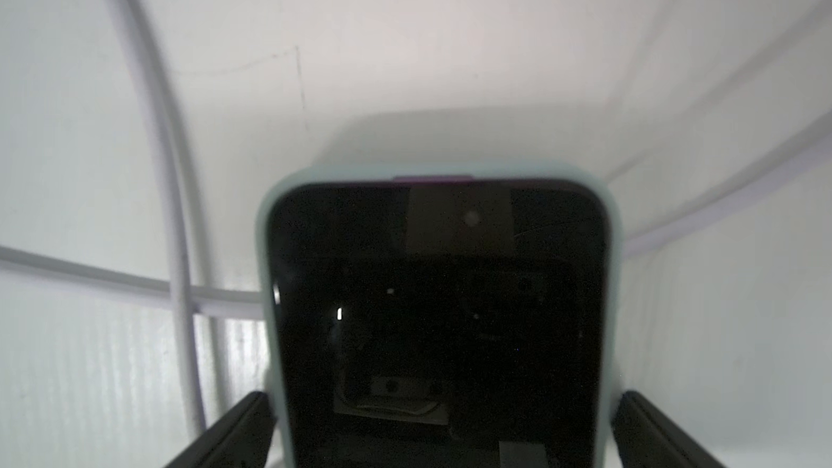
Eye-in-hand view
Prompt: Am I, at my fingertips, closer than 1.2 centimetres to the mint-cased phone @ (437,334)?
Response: No.

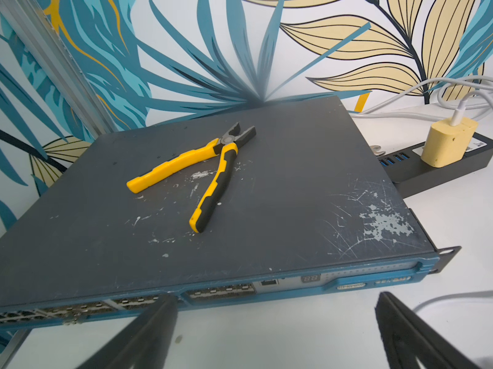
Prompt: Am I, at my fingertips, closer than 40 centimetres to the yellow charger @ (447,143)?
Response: Yes.

